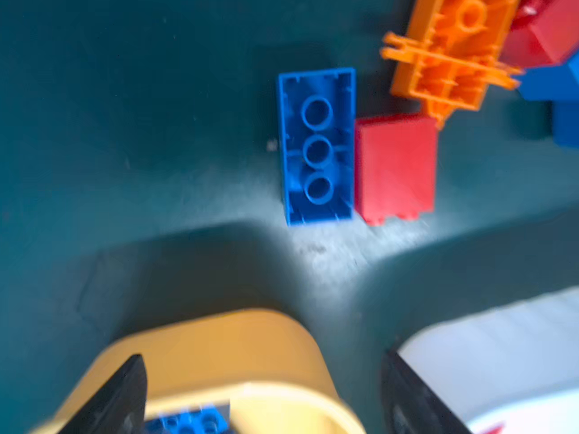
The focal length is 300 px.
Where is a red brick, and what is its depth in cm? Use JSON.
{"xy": [394, 167], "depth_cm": 12.8}
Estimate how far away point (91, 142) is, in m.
0.151
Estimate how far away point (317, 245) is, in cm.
17.0
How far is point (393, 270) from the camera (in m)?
0.176
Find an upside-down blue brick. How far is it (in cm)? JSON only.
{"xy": [318, 146], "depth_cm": 13.8}
